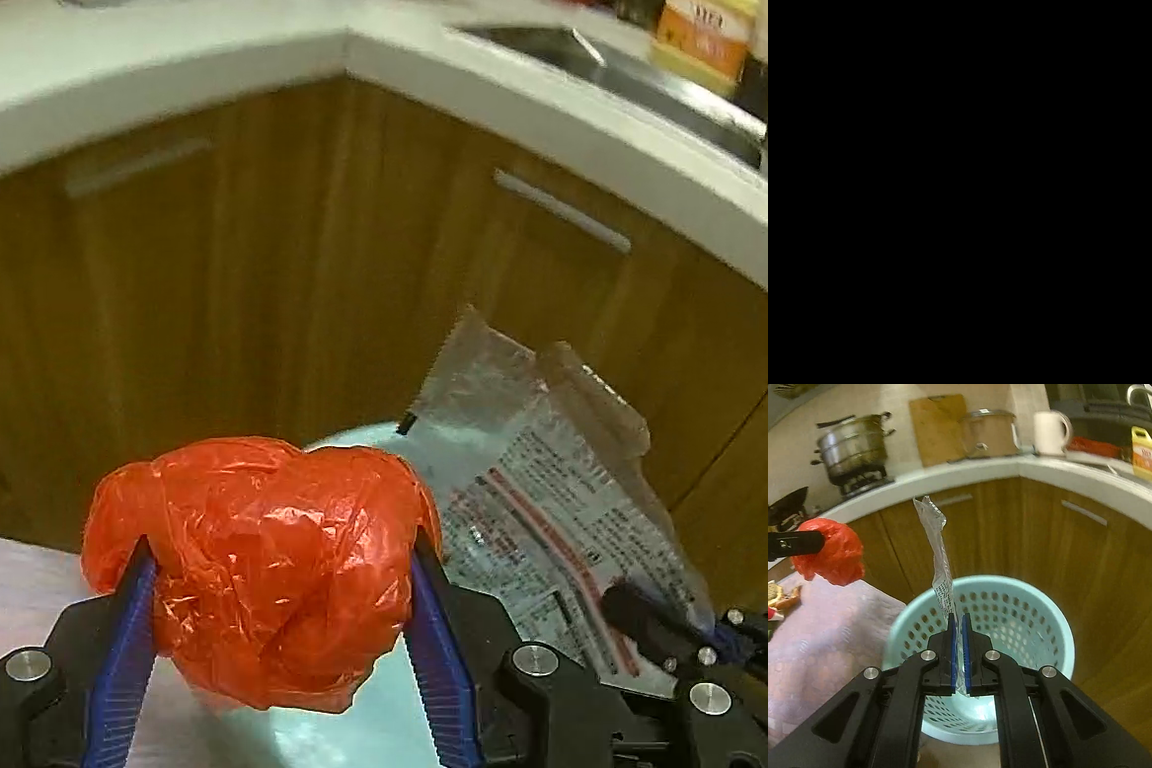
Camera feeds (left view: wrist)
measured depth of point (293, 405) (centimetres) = 93.7
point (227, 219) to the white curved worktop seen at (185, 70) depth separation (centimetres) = 16.5
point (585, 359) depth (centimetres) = 58.7
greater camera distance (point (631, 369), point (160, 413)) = point (160, 413)
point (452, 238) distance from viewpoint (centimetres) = 61.8
